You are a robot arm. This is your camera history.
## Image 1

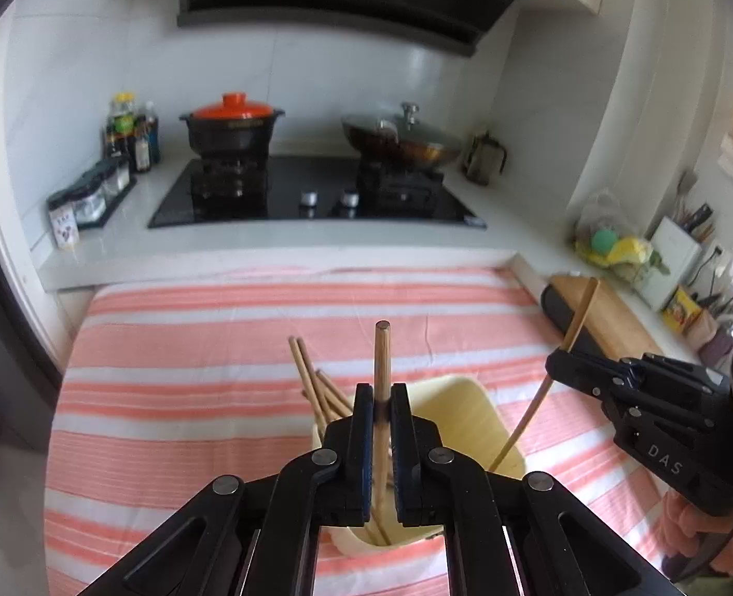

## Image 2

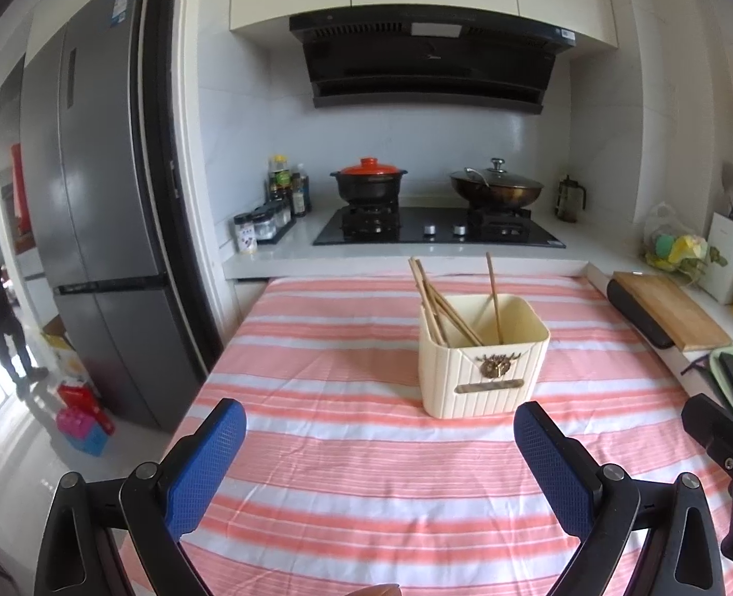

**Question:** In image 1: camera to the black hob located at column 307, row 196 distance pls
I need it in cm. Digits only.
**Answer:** 62.3

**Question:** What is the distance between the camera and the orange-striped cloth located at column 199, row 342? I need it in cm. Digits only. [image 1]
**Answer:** 40.8

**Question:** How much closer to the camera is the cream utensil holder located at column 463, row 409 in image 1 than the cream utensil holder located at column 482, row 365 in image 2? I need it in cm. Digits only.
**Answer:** 7.0

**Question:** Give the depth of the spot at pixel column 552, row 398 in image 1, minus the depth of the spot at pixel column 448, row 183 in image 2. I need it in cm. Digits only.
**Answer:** -80.3

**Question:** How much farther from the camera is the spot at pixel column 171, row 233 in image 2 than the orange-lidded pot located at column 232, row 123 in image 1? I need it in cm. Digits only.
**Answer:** 17.7

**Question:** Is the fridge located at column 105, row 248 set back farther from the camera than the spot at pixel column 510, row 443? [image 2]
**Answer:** Yes

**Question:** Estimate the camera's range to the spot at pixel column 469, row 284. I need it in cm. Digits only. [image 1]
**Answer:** 63.2

